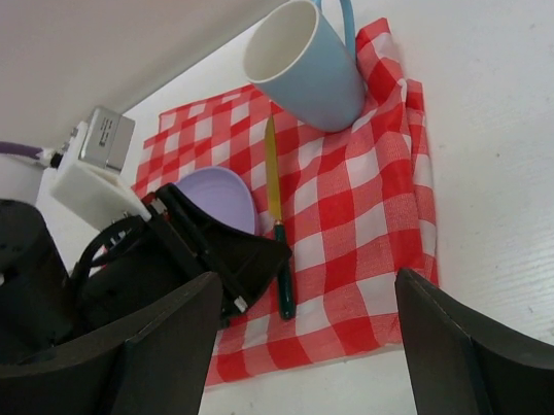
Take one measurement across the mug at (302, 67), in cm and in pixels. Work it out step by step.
Physical size ≈ 10.4 cm
Opposite edges: (292, 1), (311, 124)
Size in the image = √((311 − 292)² + (124 − 1)²) = 124 px
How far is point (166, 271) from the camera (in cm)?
24.8
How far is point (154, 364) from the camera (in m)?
0.091
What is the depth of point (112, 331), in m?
0.090
